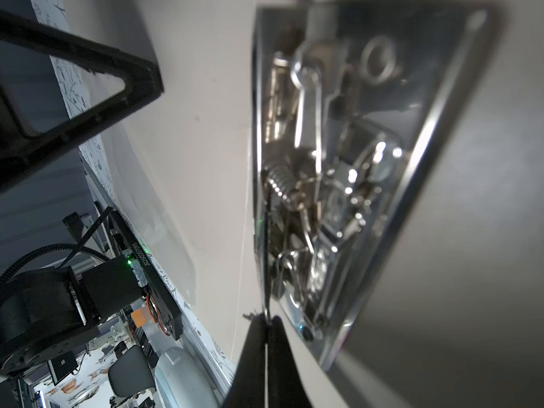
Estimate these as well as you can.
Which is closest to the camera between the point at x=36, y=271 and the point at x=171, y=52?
The closer one is the point at x=171, y=52.
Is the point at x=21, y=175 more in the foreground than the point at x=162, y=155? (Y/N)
Y.
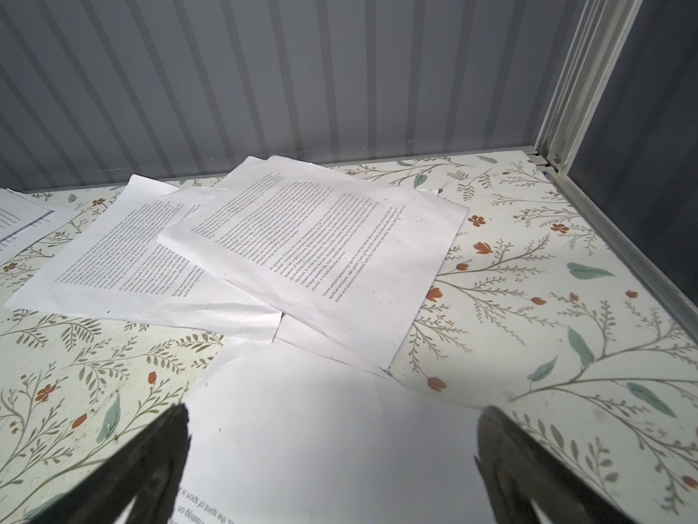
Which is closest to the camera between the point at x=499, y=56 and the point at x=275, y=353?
The closer one is the point at x=275, y=353.
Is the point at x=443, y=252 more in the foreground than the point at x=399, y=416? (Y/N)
N.
